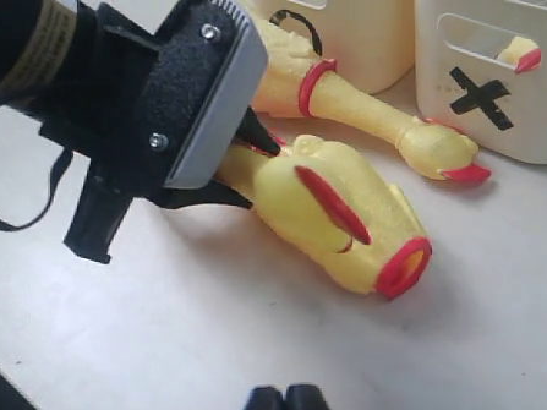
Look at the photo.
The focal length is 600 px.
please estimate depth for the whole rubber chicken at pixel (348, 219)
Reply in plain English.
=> From the viewpoint of this photo, the whole rubber chicken at pixel (348, 219) is 38.2cm away.
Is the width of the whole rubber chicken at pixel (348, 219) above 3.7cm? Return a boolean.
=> true
